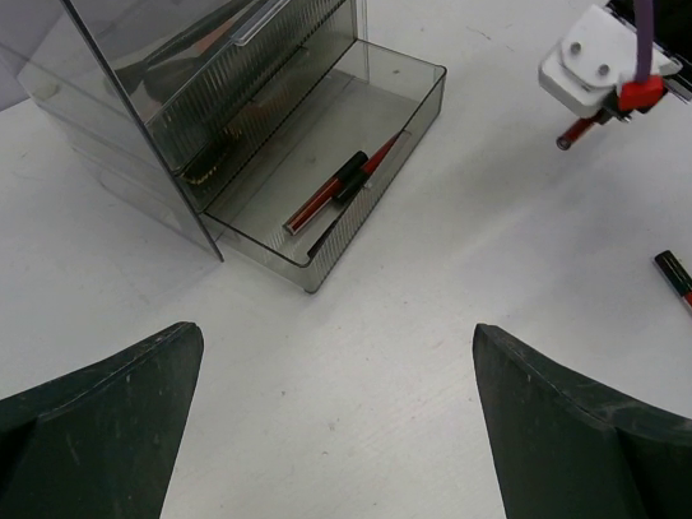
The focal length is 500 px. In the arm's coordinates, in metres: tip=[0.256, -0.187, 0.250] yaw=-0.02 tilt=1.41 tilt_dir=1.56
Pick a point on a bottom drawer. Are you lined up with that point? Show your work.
Bottom drawer: pixel (380, 96)
Going straight down, the gripper lands at: (362, 471)
Gap right in the picture: about 0.022 m
Gap up in the picture: about 0.367 m
Picture right, in the arm's axes = (cos(yaw), sin(yaw)) = (cos(-0.02), sin(-0.02)) = (1.000, -0.020)
Picture up, in the arm's axes = (-sin(yaw), cos(yaw)) = (0.020, 1.000)
Move = gap right * picture right + gap up * picture up = 0.022 * (1.000, -0.020) + 0.367 * (0.020, 1.000) = (0.029, 0.367) m
Goal = tip + move = (0.256, -0.187) + (0.029, 0.367) = (0.285, 0.180) m
Distance to move = sqrt(0.029^2 + 0.367^2) = 0.368 m
Lined up (within 0.02 m)? 0.368 >= 0.02, so no
